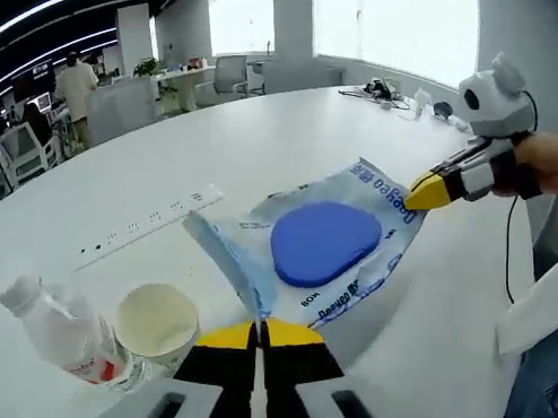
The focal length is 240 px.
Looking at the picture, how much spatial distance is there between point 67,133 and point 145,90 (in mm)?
1993

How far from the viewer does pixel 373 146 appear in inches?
23.77

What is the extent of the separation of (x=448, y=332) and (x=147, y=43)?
20.901ft

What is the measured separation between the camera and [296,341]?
8.4 cm

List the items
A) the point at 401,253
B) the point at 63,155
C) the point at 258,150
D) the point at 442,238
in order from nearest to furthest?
the point at 401,253 < the point at 442,238 < the point at 258,150 < the point at 63,155

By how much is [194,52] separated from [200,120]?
4736mm

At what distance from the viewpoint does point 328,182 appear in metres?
0.24

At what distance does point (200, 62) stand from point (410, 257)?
372.8 cm

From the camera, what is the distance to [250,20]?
2.71 meters

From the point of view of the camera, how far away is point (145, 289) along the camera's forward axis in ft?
0.56

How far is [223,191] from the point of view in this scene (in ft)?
1.38

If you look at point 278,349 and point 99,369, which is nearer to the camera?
point 278,349

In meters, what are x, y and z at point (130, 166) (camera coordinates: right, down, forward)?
(-0.371, -0.110, 0.510)

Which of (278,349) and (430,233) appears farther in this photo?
(430,233)

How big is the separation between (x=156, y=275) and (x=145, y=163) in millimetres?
361

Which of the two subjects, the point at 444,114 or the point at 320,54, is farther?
the point at 320,54

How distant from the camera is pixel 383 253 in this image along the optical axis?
0.18m

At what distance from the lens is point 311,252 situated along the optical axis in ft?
0.57

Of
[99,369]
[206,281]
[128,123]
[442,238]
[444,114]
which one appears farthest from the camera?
[128,123]

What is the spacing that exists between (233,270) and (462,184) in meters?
0.20

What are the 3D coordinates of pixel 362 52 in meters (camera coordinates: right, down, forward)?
(0.869, -1.571, 1.924)

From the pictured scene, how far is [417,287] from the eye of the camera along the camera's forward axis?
0.26 meters

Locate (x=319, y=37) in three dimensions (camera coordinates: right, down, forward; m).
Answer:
(0.495, -1.928, 2.163)
